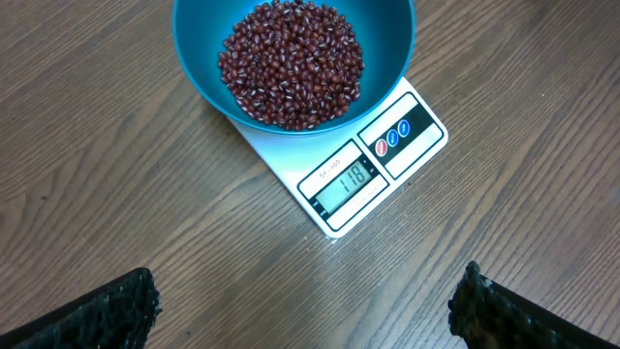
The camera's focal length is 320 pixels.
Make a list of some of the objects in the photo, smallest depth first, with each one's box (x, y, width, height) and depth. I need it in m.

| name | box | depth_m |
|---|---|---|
| blue bowl | [173, 0, 243, 135] | 0.249 |
| red bean | [217, 0, 148, 131] | 0.256 |
| white digital kitchen scale | [232, 78, 216, 160] | 0.284 |

